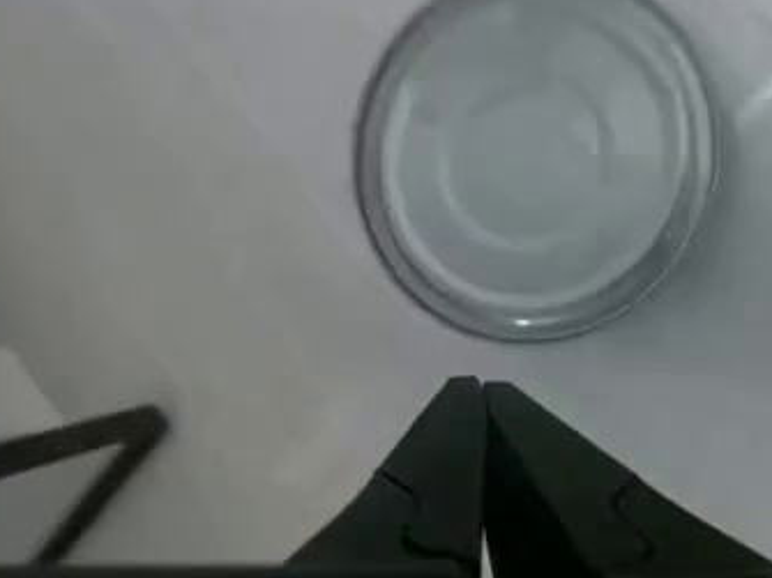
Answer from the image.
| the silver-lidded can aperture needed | 8.5 centimetres |
